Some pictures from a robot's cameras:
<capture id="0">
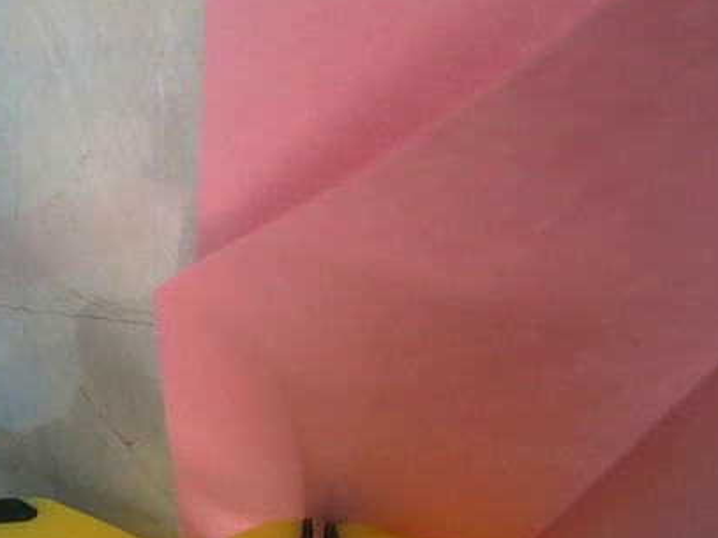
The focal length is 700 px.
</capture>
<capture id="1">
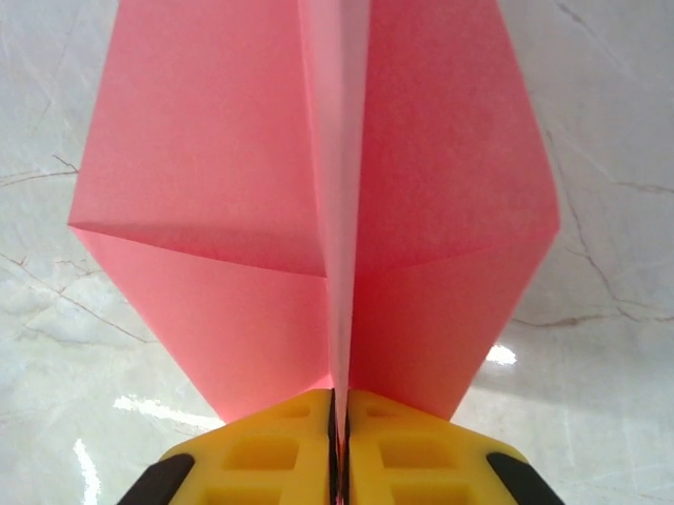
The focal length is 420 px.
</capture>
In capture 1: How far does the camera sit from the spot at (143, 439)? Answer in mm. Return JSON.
{"estimate_mm": 135}

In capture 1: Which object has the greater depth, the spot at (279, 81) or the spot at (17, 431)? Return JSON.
{"estimate": "spot at (17, 431)"}

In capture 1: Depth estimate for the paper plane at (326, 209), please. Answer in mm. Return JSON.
{"estimate_mm": 91}

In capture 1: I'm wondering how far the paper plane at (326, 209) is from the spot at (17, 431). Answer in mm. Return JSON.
{"estimate_mm": 149}

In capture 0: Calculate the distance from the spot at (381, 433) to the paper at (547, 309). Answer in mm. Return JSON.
{"estimate_mm": 26}

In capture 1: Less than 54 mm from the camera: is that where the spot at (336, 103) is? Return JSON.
{"estimate": false}

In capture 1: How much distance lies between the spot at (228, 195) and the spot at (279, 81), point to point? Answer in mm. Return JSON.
{"estimate_mm": 28}

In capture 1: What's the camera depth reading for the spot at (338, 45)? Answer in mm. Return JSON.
{"estimate_mm": 79}

